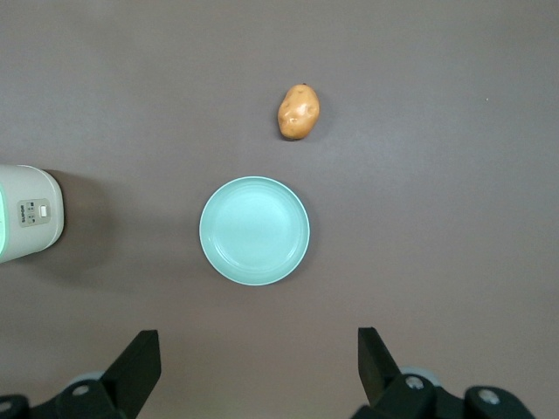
Question: Where in the image do you see an orange potato, and how far from the camera (in millimeters)?
Answer: (299, 110), 547 mm

Question: Depth estimate for the small pale rounded-square panel, please. In millimeters, please. Digits only.
Answer: 541

Question: What's the distance to the surface at (380, 50) from the camera position, in millimeters? Digits only.
Answer: 589

